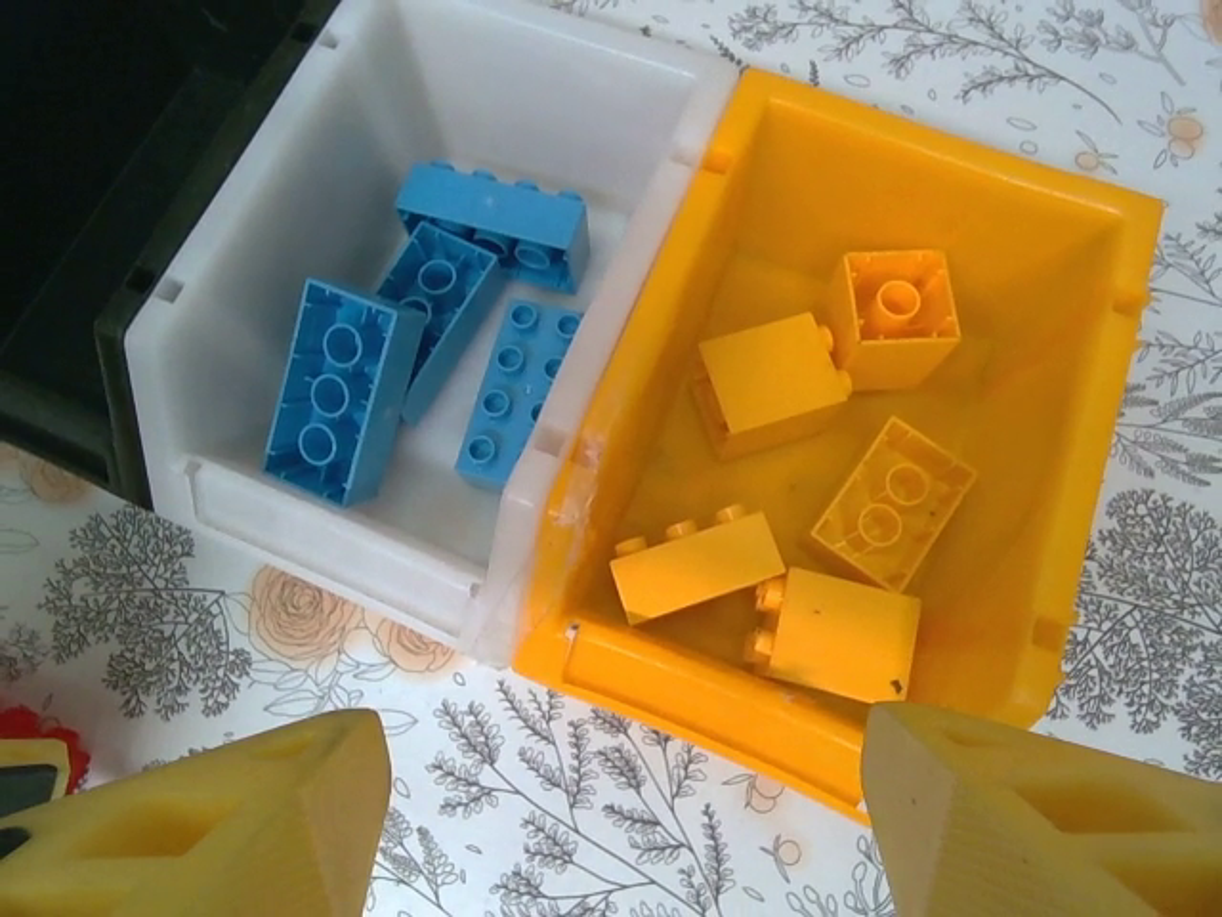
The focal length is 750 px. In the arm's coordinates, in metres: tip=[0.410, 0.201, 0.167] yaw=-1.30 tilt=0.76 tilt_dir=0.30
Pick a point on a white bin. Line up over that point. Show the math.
White bin: pixel (249, 488)
Where the gripper would land: (636, 725)
Error right in the image ≈ -0.110 m
Error up in the image ≈ 0.066 m
Image right, in the arm's axes = (cos(yaw), sin(yaw)) = (cos(-1.30), sin(-1.30)) = (0.267, -0.964)
Image up, in the arm's axes = (-sin(yaw), cos(yaw)) = (0.964, 0.267)
Move = error right * image right + error up * image up = -0.110 * (0.267, -0.964) + 0.066 * (0.964, 0.267) = (0.034, 0.124) m
Target = tip + move = (0.410, 0.201) + (0.034, 0.124) = (0.444, 0.325) m
Length of the move = sqrt(0.034^2 + 0.124^2) = 0.129 m
Lined up to begin with (within 0.02 m)? 0.129 >= 0.02, so no
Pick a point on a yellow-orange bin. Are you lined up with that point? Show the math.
Yellow-orange bin: pixel (1070, 230)
Where the gripper would land: (636, 725)
Error right in the image ≈ 0.123 m
Error up in the image ≈ 0.127 m
Image right, in the arm's axes = (cos(yaw), sin(yaw)) = (cos(-1.30), sin(-1.30)) = (0.267, -0.964)
Image up, in the arm's axes = (-sin(yaw), cos(yaw)) = (0.964, 0.267)
Move = error right * image right + error up * image up = 0.123 * (0.267, -0.964) + 0.127 * (0.964, 0.267) = (0.155, -0.085) m
Target = tip + move = (0.410, 0.201) + (0.155, -0.085) = (0.565, 0.116) m
Length of the move = sqrt(0.155^2 + (-0.085)^2) = 0.177 m
Lined up (within 0.02 m)? 0.177 >= 0.02, so no
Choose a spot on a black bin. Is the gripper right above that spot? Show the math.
Black bin: pixel (77, 230)
Where the gripper would land: (636, 725)
Error right in the image ≈ -0.215 m
Error up in the image ≈ 0.184 m
Image right, in the arm's axes = (cos(yaw), sin(yaw)) = (cos(-1.30), sin(-1.30)) = (0.267, -0.964)
Image up, in the arm's axes = (-sin(yaw), cos(yaw)) = (0.964, 0.267)
Move = error right * image right + error up * image up = -0.215 * (0.267, -0.964) + 0.184 * (0.964, 0.267) = (0.120, 0.256) m
Target = tip + move = (0.410, 0.201) + (0.120, 0.256) = (0.530, 0.457) m
Length of the move = sqrt(0.120^2 + 0.256^2) = 0.283 m
Lined up (within 0.02 m)? 0.283 >= 0.02, so no
